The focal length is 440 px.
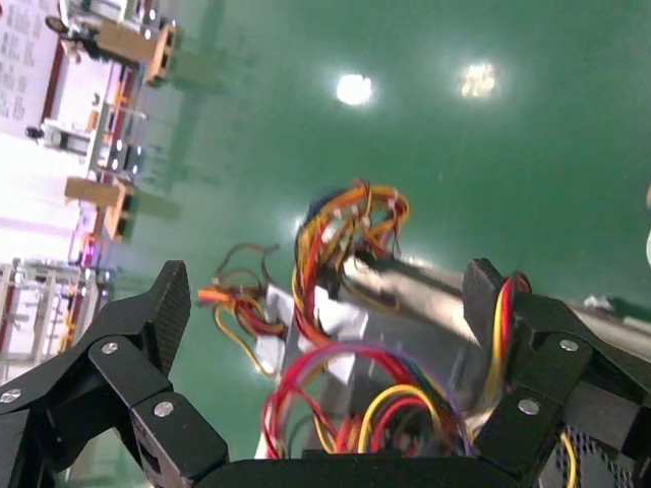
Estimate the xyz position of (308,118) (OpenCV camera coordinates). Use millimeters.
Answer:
(-92, -654, 2313)

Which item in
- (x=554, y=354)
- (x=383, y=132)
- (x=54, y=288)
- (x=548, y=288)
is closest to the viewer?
(x=554, y=354)

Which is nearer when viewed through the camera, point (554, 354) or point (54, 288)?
point (554, 354)

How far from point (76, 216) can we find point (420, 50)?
5225 mm

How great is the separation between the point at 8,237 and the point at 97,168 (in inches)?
53.05

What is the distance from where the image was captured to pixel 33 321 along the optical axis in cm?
518.7

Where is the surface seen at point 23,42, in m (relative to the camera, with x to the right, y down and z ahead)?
(-3.683, -2.468, 5.152)

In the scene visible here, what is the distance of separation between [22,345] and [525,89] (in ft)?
19.76

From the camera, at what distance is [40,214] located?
5.31m

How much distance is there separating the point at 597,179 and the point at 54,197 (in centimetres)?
592.3

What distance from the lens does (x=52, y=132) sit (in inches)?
203.39

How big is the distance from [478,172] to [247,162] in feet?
5.46

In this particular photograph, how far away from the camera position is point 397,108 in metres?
1.81

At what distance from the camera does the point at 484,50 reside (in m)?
1.53

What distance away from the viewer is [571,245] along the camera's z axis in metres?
1.22

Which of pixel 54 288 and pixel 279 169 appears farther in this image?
pixel 54 288

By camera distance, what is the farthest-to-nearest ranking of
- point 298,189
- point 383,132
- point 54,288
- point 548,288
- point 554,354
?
1. point 54,288
2. point 298,189
3. point 383,132
4. point 548,288
5. point 554,354

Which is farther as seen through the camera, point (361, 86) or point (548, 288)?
point (361, 86)

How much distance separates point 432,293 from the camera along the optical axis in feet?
1.34

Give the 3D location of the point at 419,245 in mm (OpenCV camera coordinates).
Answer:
(333, 6, 1611)

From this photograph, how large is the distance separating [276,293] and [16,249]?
19.767 feet

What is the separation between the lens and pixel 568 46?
4.312ft

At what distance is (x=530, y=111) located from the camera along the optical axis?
4.467 feet
